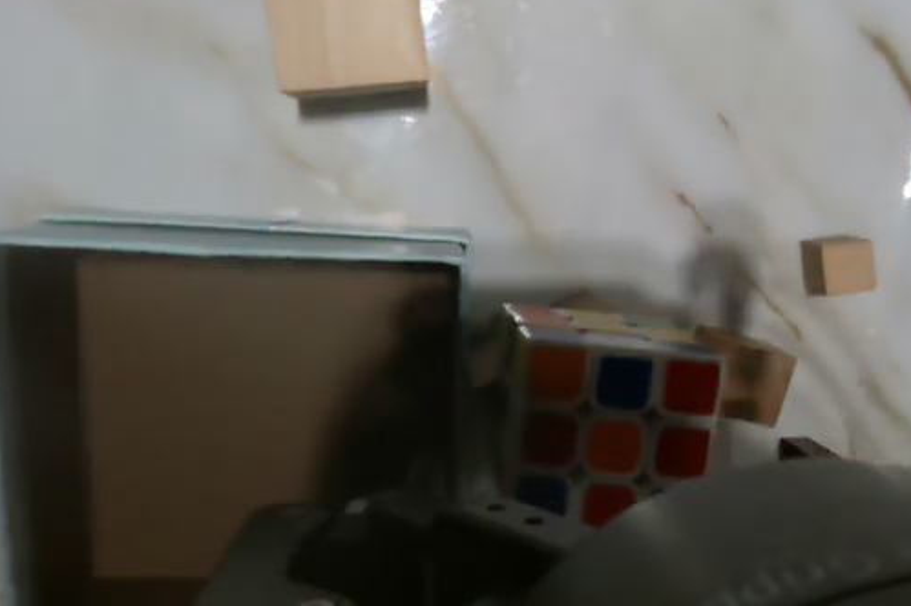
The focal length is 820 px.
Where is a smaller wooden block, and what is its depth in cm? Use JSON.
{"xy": [837, 256], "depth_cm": 32.0}
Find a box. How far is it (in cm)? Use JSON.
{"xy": [225, 360], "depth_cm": 32.6}
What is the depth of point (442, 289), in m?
0.326
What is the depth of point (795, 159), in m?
0.331
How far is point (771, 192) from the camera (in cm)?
33.3
